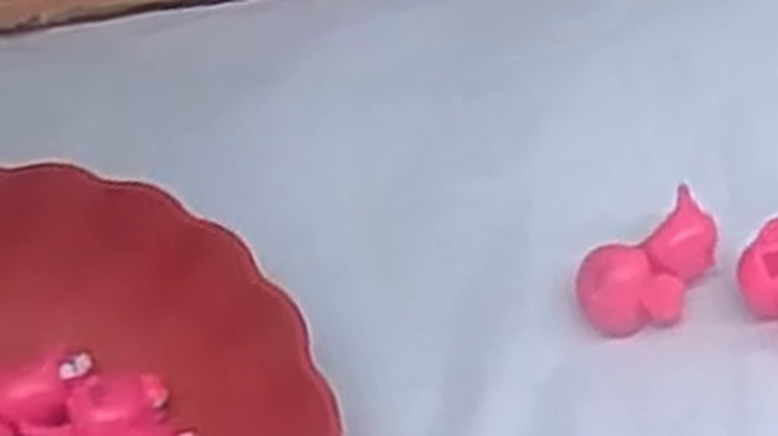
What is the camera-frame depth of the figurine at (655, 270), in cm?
40.3
